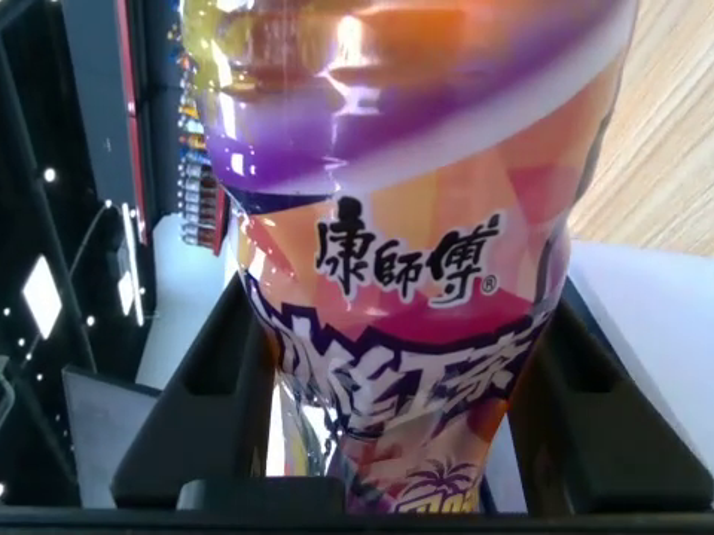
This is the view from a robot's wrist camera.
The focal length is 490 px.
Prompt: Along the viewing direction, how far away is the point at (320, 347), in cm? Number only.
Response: 7.6

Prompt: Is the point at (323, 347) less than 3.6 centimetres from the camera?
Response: No

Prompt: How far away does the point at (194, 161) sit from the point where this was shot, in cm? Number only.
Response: 206.8

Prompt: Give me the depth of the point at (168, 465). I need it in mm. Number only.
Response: 68

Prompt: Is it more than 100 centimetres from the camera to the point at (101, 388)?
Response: No

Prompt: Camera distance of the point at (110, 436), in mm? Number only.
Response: 718

